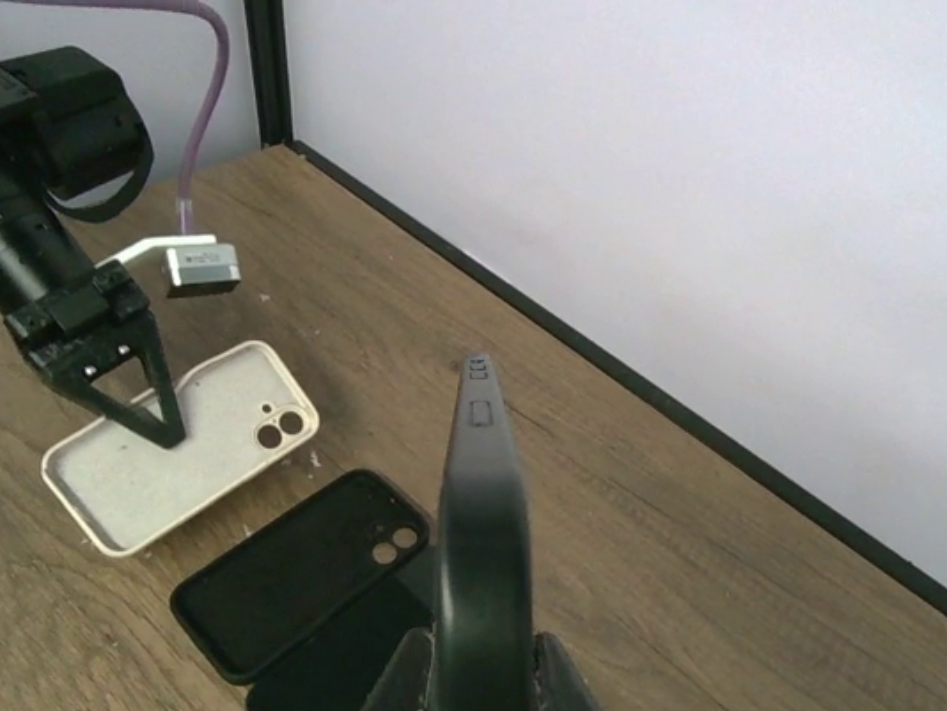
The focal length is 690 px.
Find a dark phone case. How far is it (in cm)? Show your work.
Position in the image: (254, 603)
Edges: (199, 646), (397, 493)
Size in the image = sqrt((397 - 199)^2 + (646 - 493)^2) = 250 px
True size ≈ 15.2 cm
Depth = focal length * true size / size in the image = 690 * 15.2 / 250 = 42.0 cm
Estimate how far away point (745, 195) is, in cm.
46.5
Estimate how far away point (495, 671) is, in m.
0.070
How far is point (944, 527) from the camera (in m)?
0.482
